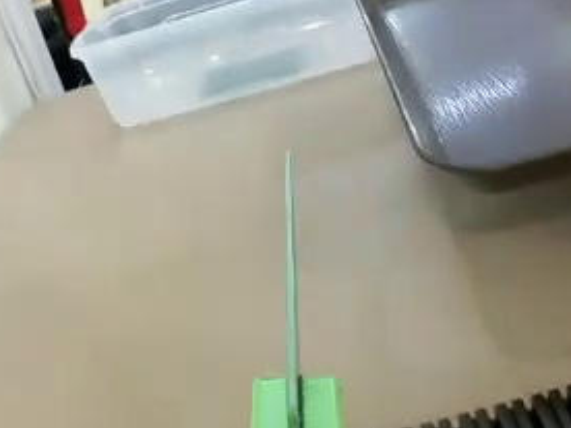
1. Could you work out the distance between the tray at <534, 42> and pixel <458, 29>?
0.072 m
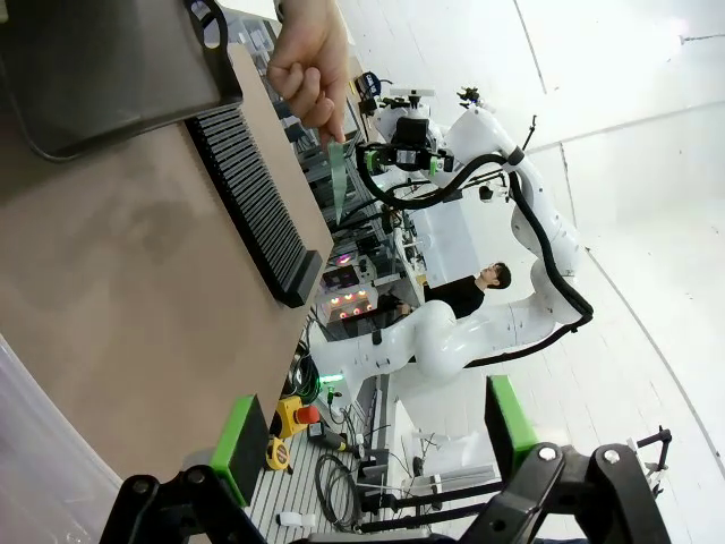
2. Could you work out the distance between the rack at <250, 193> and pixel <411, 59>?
3.595 m
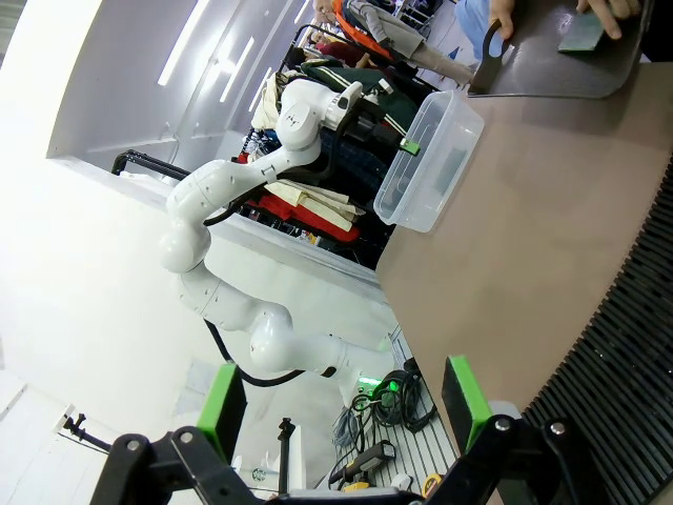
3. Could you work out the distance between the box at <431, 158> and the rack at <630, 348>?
0.564 m
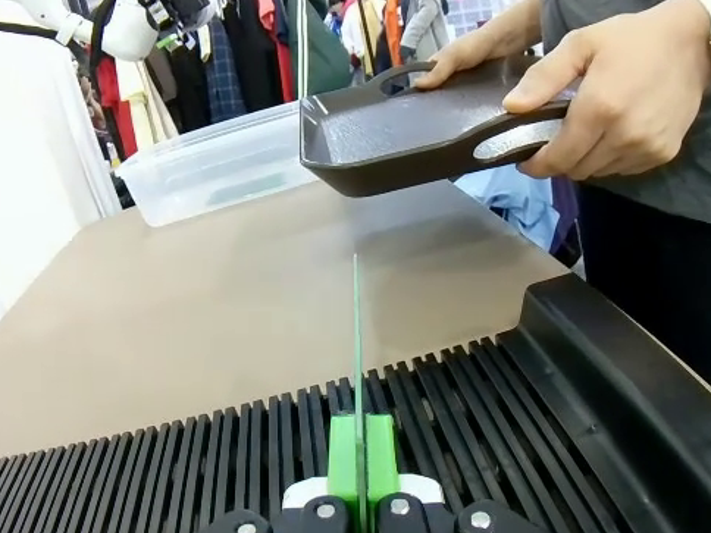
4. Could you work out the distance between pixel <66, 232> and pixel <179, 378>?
1.758 m
